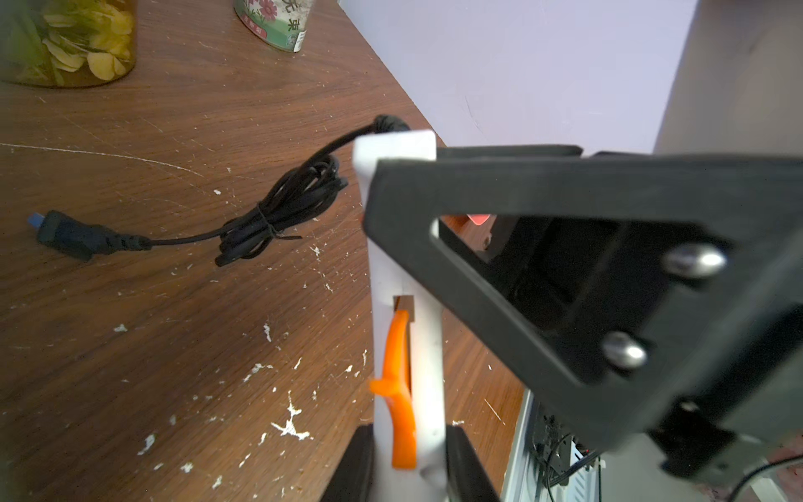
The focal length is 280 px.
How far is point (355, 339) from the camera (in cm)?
25.3
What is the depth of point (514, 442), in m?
0.318
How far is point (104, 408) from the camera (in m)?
0.147
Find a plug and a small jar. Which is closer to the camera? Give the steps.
Plug: at (73, 237), depth ≈ 15.9 cm
Small jar: at (68, 42), depth ≈ 18.9 cm
Compare the depths: 15.9 < 18.9
Answer: plug
